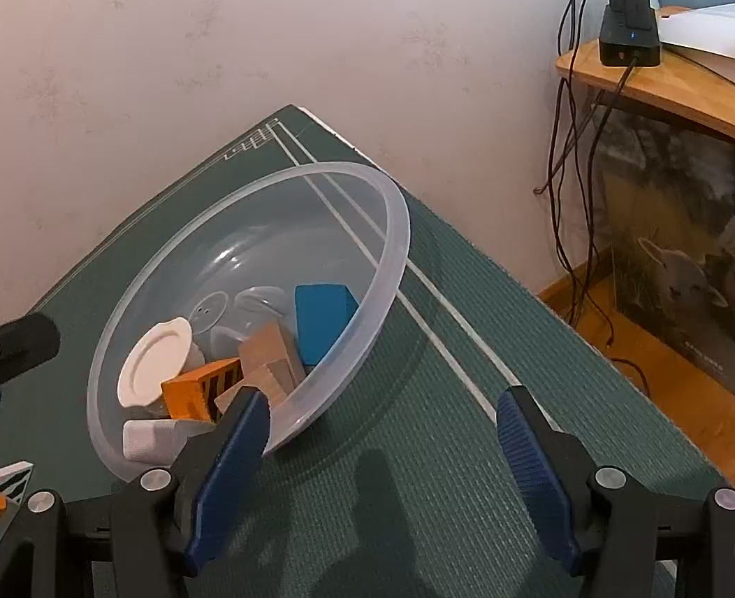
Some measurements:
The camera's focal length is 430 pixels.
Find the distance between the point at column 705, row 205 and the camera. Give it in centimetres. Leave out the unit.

46.3

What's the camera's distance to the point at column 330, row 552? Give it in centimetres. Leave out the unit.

14.0

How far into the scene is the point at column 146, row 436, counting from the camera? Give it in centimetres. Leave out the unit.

16.7

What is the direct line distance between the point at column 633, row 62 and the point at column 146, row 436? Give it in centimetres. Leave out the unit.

62.1

